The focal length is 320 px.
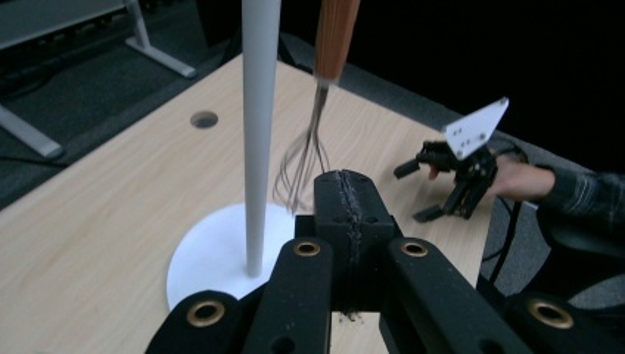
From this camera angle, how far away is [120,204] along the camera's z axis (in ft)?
1.493

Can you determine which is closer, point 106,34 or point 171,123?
point 171,123

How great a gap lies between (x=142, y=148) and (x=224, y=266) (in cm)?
26.2

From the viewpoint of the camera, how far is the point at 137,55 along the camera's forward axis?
180.7cm

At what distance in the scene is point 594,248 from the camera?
0.449 metres

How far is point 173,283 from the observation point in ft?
1.262

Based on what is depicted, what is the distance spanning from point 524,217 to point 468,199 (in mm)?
1199

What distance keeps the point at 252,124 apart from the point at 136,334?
0.301 meters

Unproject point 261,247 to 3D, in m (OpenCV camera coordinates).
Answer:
(-0.056, 0.077, 0.351)

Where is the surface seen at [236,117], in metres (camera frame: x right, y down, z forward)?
(-0.143, -0.112, 0.599)

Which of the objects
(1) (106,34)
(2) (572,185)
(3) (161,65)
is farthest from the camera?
(1) (106,34)

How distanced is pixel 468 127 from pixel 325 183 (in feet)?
1.123

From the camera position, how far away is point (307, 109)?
0.637m

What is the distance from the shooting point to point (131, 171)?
1.615ft

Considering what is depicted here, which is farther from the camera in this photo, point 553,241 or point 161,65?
point 161,65

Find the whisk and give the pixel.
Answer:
[310,157]

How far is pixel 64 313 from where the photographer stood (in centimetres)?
36.0

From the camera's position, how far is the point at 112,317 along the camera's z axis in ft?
1.190
